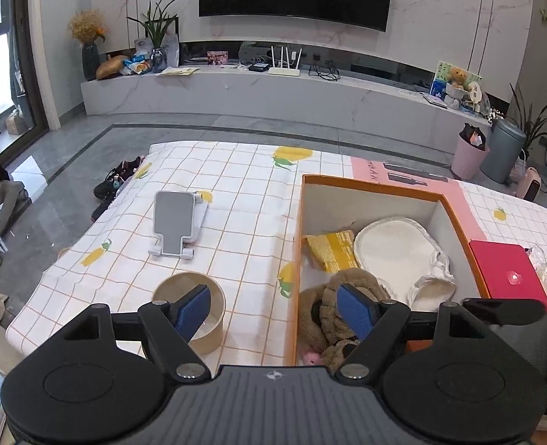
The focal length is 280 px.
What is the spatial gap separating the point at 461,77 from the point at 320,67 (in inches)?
39.55

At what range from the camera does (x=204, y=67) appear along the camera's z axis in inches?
65.72

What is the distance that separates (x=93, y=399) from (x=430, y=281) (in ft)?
1.136

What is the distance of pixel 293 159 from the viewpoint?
1.951 feet

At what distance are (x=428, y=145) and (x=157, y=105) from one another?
1905 mm

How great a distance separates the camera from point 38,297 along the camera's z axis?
31.5cm

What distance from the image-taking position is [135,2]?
4.634 ft

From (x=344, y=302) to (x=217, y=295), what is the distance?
0.171 meters

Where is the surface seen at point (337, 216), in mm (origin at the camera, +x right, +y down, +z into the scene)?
(92, -8, 397)

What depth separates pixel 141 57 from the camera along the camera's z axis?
5.399 ft

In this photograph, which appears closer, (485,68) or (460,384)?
(460,384)

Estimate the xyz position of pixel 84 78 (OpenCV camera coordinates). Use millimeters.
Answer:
(-1667, -1269, 1798)

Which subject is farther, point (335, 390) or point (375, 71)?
point (375, 71)

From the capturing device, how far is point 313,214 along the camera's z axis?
1.311 ft

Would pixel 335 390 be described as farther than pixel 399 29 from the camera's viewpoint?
No

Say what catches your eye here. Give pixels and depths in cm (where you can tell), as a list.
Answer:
- grey phone stand [177,223]: 38.5 cm
- orange-rimmed cardboard box [374,188]: 36.1 cm
- brown plush [332,310]
- red case [508,272]: 24.5 cm
- paper cup [216,333]: 24.0 cm

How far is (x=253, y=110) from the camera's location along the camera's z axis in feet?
5.597

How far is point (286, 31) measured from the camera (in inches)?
60.26
